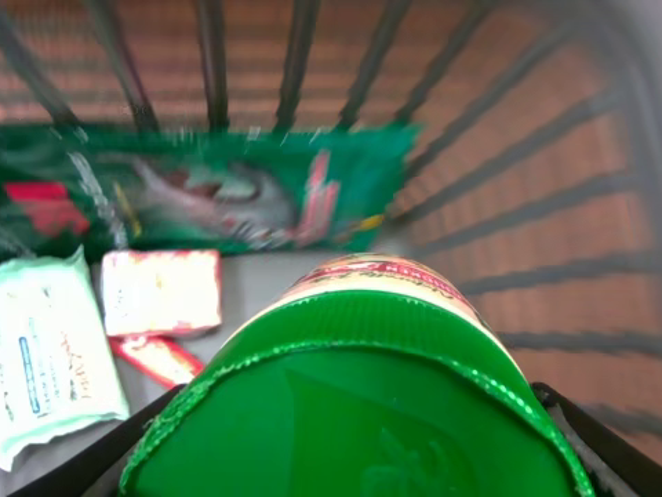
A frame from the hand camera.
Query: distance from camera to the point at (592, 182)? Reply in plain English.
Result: In this image, the depth of the point at (592, 182) is roughly 19.6cm.
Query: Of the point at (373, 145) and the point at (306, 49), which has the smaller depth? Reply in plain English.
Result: Weighing the point at (373, 145) against the point at (306, 49) for camera distance, the nearer is the point at (306, 49).
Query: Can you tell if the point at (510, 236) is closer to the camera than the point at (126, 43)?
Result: no
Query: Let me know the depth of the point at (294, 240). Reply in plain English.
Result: The point at (294, 240) lies at roughly 32.9cm from the camera.
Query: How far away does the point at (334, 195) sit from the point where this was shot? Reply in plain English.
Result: The camera is separated from the point at (334, 195) by 28.2cm.
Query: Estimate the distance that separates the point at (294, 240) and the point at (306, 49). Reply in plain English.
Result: A straight line from the point at (294, 240) to the point at (306, 49) would be 16.0cm long.
